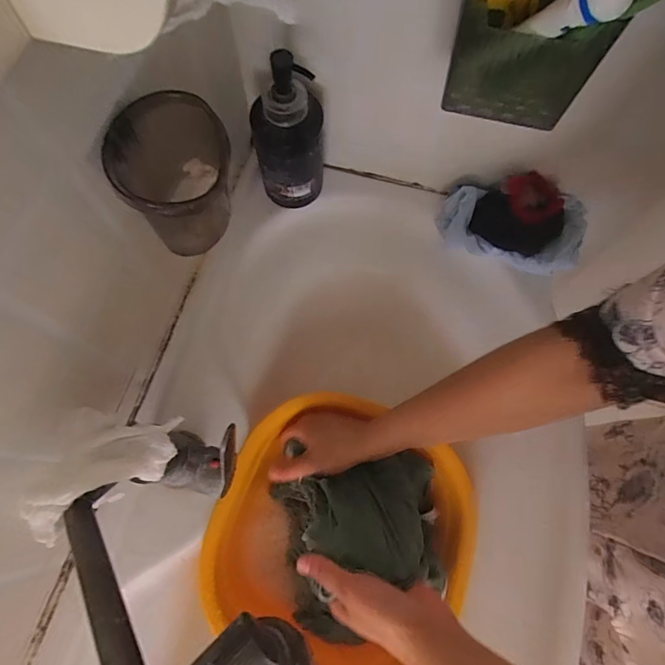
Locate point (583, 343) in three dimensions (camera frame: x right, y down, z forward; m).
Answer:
(0.196, 0.009, 0.342)

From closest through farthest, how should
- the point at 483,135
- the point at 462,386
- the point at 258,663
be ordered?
the point at 258,663, the point at 462,386, the point at 483,135

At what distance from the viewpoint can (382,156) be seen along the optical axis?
22.54 inches

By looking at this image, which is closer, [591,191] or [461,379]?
[461,379]

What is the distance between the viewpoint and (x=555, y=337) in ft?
1.187

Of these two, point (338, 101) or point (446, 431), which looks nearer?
point (446, 431)

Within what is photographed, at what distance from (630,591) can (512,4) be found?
1.664ft

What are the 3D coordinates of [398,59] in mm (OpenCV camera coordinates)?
(69, -283, 453)

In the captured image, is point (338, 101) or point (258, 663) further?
point (338, 101)

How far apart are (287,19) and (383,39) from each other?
0.236 metres

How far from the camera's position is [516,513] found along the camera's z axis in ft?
1.732

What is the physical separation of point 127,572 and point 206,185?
377 millimetres

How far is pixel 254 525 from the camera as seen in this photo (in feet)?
1.735

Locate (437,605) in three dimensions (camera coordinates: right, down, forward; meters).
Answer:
(0.083, 0.216, 0.347)

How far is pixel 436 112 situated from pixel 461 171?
79mm

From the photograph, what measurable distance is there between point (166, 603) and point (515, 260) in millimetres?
538

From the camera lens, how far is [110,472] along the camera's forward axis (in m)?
0.289

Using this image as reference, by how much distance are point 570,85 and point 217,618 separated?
56.0 cm

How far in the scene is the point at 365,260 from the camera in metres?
0.589

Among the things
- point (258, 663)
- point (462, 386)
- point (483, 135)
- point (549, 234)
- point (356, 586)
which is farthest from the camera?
point (549, 234)

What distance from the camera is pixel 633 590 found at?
398 mm

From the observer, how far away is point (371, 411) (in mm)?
494

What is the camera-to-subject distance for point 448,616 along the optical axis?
34.0cm
